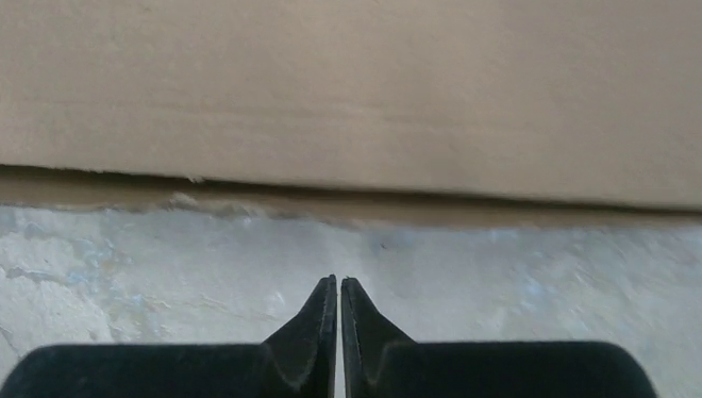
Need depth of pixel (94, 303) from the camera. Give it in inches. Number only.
7.5
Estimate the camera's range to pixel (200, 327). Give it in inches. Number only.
7.5
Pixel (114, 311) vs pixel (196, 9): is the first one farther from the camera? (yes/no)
yes
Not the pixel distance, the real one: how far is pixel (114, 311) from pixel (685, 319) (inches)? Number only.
8.9
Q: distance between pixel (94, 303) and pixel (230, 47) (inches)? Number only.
5.5
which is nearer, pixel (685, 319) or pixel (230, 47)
pixel (230, 47)
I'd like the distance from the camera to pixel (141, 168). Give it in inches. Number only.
4.4
